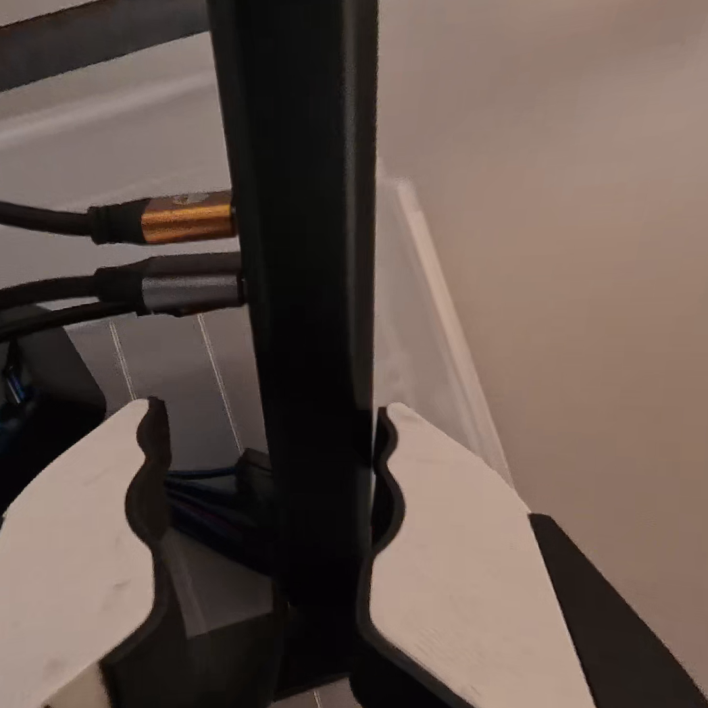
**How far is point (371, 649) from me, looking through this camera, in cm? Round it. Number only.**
7

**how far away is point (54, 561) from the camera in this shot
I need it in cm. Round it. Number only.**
7

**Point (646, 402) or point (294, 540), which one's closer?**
point (294, 540)

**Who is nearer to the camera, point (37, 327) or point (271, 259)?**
point (271, 259)

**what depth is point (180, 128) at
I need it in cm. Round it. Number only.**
23

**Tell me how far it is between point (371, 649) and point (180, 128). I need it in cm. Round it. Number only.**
22

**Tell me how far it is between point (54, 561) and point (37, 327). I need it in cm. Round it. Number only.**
9

